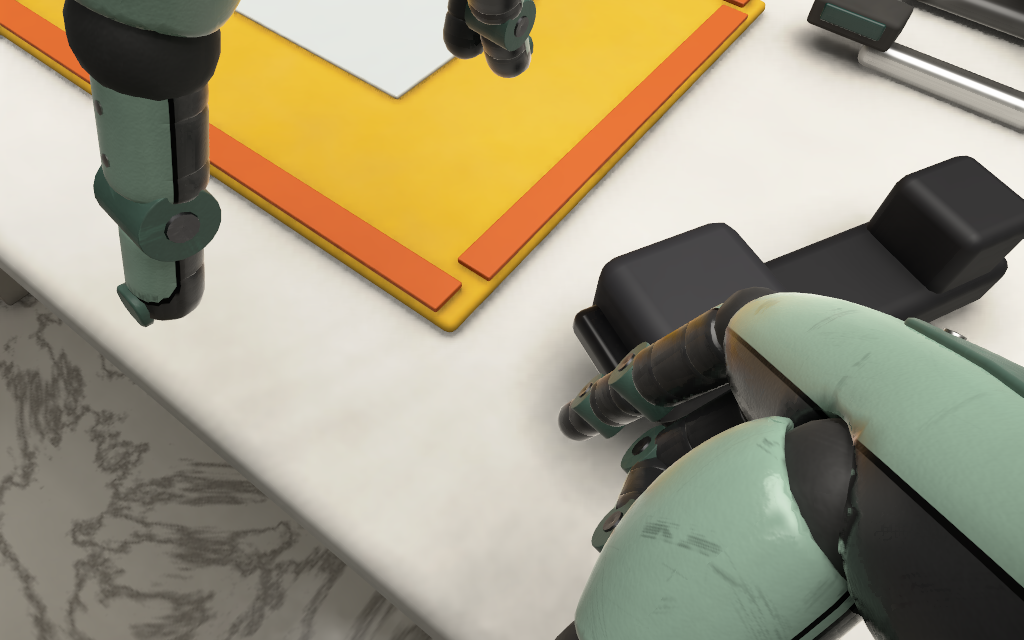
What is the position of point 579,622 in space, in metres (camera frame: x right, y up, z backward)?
(0.008, -0.038, -0.084)

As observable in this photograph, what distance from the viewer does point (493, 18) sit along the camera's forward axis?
0.149m

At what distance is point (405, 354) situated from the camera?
0.913 ft

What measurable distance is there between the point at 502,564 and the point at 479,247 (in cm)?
13.5

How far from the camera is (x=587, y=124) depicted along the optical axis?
0.353 metres

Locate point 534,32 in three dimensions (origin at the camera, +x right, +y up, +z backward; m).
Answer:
(0.013, 0.171, -0.398)

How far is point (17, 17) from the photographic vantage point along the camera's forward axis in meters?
0.380

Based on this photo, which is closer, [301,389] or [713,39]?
[301,389]

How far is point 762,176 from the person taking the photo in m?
0.348

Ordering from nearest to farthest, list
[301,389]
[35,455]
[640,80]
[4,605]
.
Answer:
[301,389], [640,80], [4,605], [35,455]

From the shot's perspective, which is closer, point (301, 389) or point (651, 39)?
point (301, 389)

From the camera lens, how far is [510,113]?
0.355 meters

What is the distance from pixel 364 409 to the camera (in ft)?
0.864

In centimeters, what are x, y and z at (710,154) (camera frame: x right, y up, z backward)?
(10.6, 8.8, -35.6)

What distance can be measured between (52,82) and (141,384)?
198 mm

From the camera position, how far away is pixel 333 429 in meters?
0.258

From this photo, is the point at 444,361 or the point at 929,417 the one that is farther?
the point at 444,361

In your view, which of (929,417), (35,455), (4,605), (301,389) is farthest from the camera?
(35,455)

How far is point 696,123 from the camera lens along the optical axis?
14.54 inches

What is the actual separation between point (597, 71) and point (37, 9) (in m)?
0.328

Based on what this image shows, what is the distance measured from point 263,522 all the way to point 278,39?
2.609ft

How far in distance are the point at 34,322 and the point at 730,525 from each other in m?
1.391

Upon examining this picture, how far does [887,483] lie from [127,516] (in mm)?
1135
